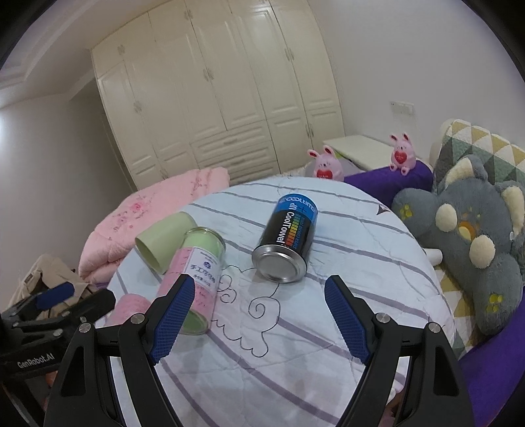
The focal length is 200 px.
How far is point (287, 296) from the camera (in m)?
0.219
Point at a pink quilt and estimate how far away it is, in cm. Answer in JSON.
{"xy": [106, 246], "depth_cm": 82.4}
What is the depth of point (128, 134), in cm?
167.4
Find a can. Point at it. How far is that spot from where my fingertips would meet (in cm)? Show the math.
Where the fingertips would meet: pixel (260, 281), depth ≈ 12.9 cm
Can: pixel (279, 255), depth ≈ 20.8 cm
Ahead = object depth − fingertip depth = 20.8 − 12.9 = 7.9 cm
Right of the fingertips ≈ 2.1 cm
Down from the fingertips ≈ -0.5 cm
Total distance = √(ahead² + right² + down²) = √(7.9² + 2.1² + (-0.5)²) = 8.2 cm
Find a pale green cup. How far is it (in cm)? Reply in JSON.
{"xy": [157, 243], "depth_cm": 28.9}
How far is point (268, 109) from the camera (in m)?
1.718
